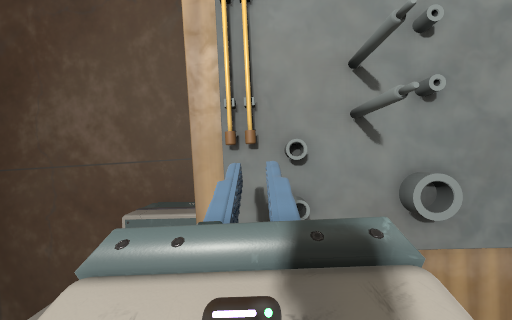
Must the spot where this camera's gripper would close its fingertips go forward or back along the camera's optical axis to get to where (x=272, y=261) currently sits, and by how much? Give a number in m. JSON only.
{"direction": "back", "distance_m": 0.104}

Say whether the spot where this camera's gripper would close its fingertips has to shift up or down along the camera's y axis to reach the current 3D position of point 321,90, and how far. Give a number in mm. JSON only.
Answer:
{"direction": "up", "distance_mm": 96}

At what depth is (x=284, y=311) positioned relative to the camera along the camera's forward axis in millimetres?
46

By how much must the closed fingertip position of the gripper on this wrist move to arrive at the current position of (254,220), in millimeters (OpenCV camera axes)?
(0, 66, 75)

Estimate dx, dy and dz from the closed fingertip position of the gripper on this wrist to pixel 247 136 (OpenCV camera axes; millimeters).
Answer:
(-8, -38, 56)

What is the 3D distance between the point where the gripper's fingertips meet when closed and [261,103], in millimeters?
108

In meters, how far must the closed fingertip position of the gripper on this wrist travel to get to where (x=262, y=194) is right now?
0.081

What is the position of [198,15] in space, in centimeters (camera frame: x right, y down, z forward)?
(-7.6, -19.1, 24.8)

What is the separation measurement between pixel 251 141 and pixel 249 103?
4.5 centimetres

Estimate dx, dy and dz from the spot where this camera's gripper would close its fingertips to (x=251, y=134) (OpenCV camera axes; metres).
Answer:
(-0.004, -0.040, 0.056)

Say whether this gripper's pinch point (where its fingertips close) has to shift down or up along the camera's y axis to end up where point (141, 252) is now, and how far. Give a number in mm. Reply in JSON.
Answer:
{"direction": "down", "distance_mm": 22}

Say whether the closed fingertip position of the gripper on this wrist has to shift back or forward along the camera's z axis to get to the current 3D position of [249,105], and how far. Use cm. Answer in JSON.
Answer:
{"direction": "forward", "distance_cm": 5.8}

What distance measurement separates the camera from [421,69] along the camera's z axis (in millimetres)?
224

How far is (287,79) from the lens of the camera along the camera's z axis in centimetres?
23.2

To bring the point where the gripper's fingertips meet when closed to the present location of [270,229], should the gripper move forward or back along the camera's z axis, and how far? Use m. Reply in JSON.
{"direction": "back", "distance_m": 0.092}

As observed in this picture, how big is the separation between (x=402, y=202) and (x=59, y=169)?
60.56 inches

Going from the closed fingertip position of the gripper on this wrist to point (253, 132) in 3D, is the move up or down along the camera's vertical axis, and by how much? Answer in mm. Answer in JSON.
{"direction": "up", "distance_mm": 43}

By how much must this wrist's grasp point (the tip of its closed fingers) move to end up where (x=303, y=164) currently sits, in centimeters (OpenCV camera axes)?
(6.1, -0.5, 7.0)

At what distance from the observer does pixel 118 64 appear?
103.5 cm
